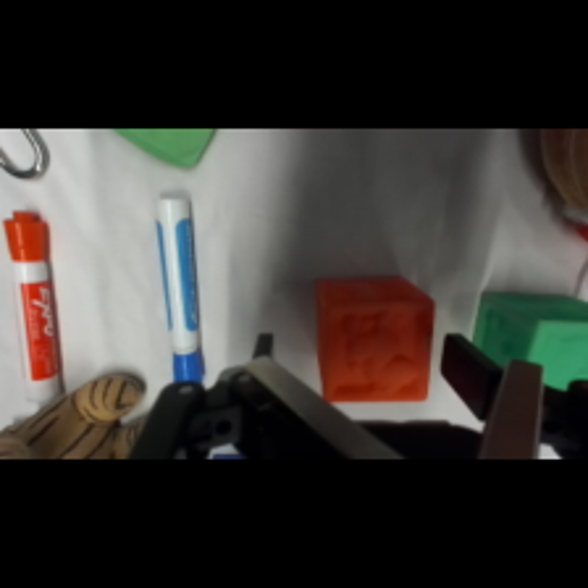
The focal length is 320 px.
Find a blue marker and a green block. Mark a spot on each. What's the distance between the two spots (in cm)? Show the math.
Blue marker: pixel (174, 227), depth ≈ 18.0 cm
Green block: pixel (547, 332), depth ≈ 16.3 cm
Offset across the image ≈ 20.6 cm
Depth offset = 18.0 - 16.3 = 1.7 cm
Total distance = √(offset across the image² + depth offset²) = √(20.6² + 1.7²) = 20.7 cm
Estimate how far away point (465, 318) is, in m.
0.209
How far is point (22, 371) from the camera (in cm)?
22.4
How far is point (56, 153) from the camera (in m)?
0.185
